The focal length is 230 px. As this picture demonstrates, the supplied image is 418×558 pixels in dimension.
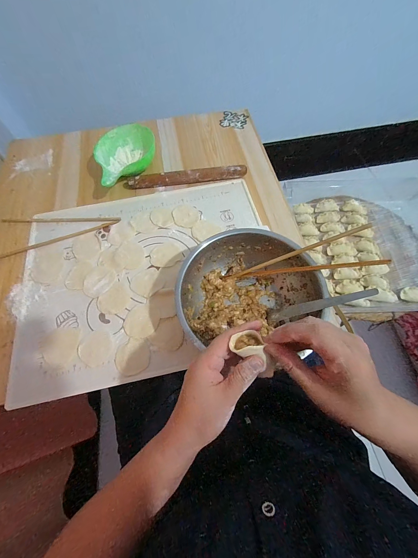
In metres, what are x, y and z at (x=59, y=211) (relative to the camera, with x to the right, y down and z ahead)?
(-0.344, -0.156, 0.530)

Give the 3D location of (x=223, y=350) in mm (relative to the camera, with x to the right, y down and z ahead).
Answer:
(15, 74, 240)

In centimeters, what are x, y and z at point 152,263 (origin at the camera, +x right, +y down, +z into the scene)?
(-11.4, -3.2, 46.8)

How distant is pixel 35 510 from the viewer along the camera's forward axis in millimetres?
491

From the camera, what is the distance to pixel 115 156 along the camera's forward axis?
58.9 cm

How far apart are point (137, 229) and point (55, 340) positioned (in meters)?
0.263

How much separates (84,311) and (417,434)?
1.596 feet

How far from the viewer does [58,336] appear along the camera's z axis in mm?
408

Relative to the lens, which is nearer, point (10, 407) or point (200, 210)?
point (10, 407)

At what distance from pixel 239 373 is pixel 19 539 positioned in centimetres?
61.8

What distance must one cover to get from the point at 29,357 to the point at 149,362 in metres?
0.205

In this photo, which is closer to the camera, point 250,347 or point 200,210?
point 250,347

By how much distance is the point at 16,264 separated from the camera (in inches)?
18.71

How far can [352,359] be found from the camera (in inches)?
7.34

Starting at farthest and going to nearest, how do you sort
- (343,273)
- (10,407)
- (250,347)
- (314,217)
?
(314,217) → (343,273) → (10,407) → (250,347)

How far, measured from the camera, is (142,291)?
0.440 metres

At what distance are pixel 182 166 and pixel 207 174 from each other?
0.089m

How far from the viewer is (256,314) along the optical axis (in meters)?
0.403

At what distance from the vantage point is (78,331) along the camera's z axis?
0.414 m

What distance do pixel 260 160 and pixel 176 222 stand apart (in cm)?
28.4

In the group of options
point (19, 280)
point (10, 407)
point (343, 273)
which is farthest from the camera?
point (343, 273)

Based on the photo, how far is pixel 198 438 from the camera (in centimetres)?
21.7

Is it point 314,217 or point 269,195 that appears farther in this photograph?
point 314,217
